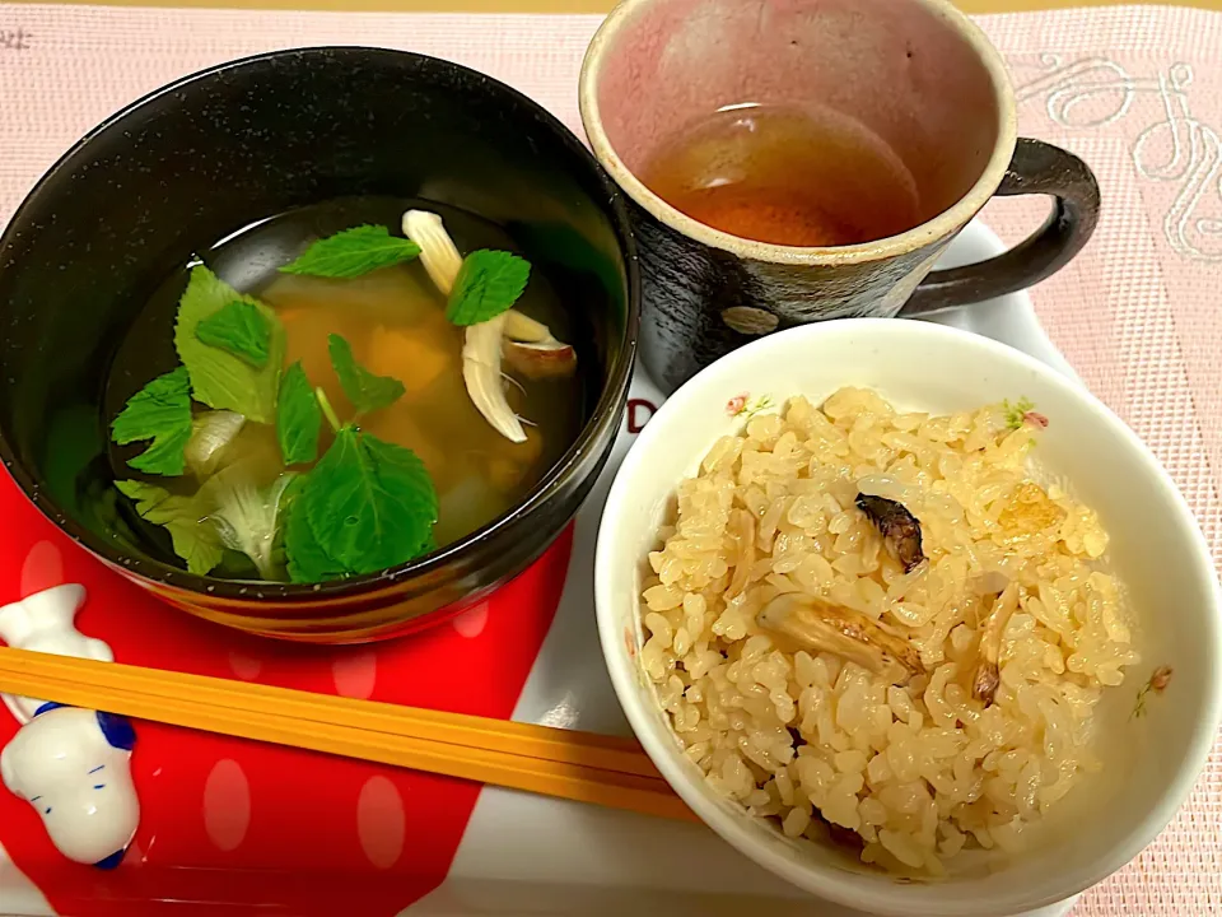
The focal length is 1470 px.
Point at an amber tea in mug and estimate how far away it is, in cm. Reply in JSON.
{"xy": [786, 177], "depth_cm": 32.4}
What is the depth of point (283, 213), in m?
0.315
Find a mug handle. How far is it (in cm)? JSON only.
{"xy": [1035, 247], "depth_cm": 30.1}
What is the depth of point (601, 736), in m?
0.273
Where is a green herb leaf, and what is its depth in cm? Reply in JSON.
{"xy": [220, 364], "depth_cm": 29.2}
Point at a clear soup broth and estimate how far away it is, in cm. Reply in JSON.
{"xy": [383, 347], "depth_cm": 30.0}
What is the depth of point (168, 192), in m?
0.292
